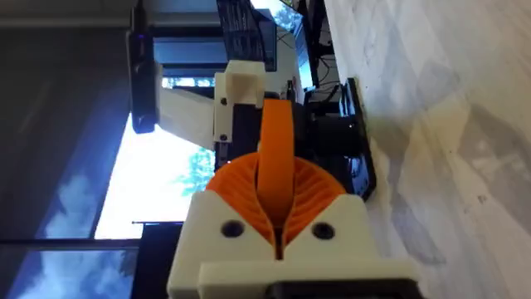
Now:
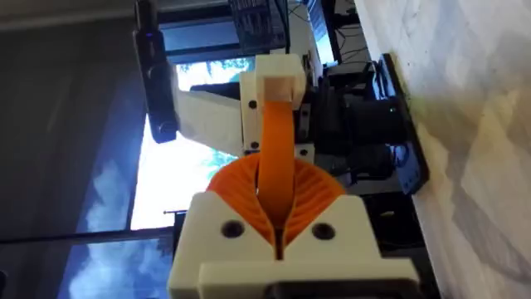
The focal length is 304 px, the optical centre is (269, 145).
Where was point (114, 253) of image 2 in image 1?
[74, 263]
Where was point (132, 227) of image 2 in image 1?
[96, 237]
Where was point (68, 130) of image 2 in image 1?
[41, 132]
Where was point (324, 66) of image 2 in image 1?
[305, 90]
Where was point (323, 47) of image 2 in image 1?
[304, 73]
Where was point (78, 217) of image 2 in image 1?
[40, 223]
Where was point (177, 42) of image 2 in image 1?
[166, 56]
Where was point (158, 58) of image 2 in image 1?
[147, 57]
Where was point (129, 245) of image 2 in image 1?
[88, 256]
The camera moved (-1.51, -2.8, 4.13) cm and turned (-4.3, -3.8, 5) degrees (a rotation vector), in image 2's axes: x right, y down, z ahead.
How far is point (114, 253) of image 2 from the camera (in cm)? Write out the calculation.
Same point in image 1: (74, 263)
Lens distortion: small
Corrected for the turn = (74, 263) rotated by (4.3, 3.8, -5) degrees = (115, 248)
Shift in y = 248 - 253 = -5 px, too small to triangulate
Depth by eye ≈ 259.0 cm
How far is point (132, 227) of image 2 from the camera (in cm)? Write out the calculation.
Same point in image 1: (96, 237)
Lens distortion: small
Corrected for the turn = (96, 237) rotated by (4.3, 3.8, -5) degrees = (132, 223)
Shift in y = 223 - 227 = -4 px, too small to triangulate
Depth by eye ≈ 268.8 cm
